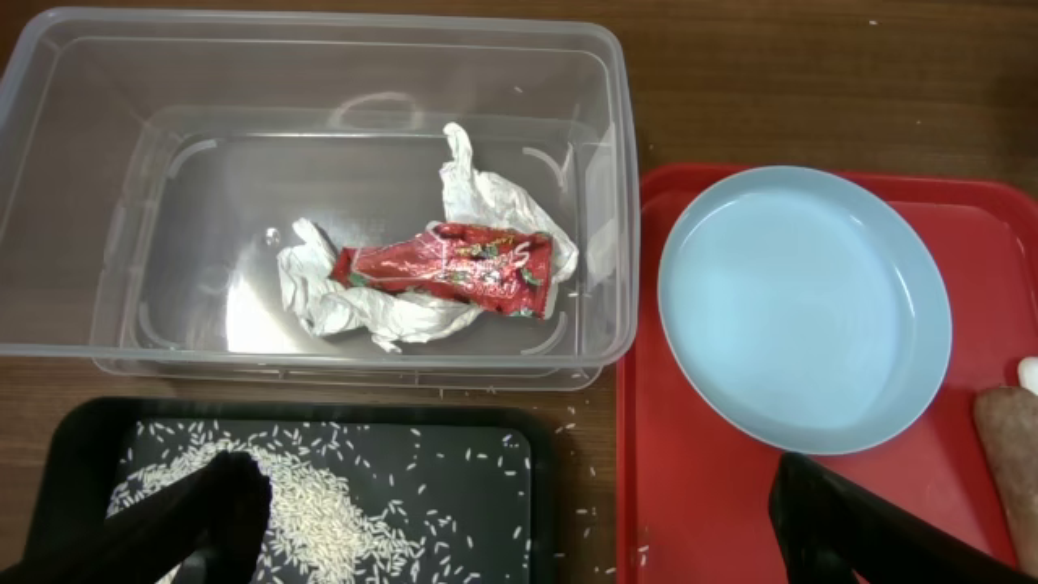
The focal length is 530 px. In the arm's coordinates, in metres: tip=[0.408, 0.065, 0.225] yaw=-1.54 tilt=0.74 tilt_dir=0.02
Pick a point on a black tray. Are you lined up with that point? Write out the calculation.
Black tray: pixel (471, 489)
Spot straight below the gripper: (513, 460)
Offset right in the image ≈ -0.026 m
Offset up in the image ≈ -0.016 m
Image right, in the arm's axes = (cos(yaw), sin(yaw)) = (cos(-1.54), sin(-1.54)) = (0.031, -1.000)
Image up, in the arm's axes = (-sin(yaw), cos(yaw)) = (1.000, 0.031)
Move = offset right × image right + offset up × image up = -0.026 × (0.031, -1.000) + (-0.016) × (1.000, 0.031) = (-0.017, 0.026) m
Target = tip + move = (0.408, 0.065) + (-0.017, 0.026) = (0.391, 0.091) m
Length of the move = √((-0.017)² + 0.026²) = 0.031 m
Lined up (within 0.02 m)? 0.031 ≥ 0.02, so no
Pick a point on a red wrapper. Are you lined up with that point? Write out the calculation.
Red wrapper: pixel (477, 265)
Spot straight below the gripper: (513, 460)
Offset right in the image ≈ -0.024 m
Offset up in the image ≈ 0.114 m
Image right, in the arm's axes = (cos(yaw), sin(yaw)) = (cos(-1.54), sin(-1.54)) = (0.031, -1.000)
Image up, in the arm's axes = (-sin(yaw), cos(yaw)) = (1.000, 0.031)
Move = offset right × image right + offset up × image up = -0.024 × (0.031, -1.000) + 0.114 × (1.000, 0.031) = (0.113, 0.028) m
Target = tip + move = (0.408, 0.065) + (0.113, 0.028) = (0.521, 0.093) m
Length of the move = √(0.113² + 0.028²) = 0.116 m
Lined up (within 0.02 m)? 0.116 ≥ 0.02, so no
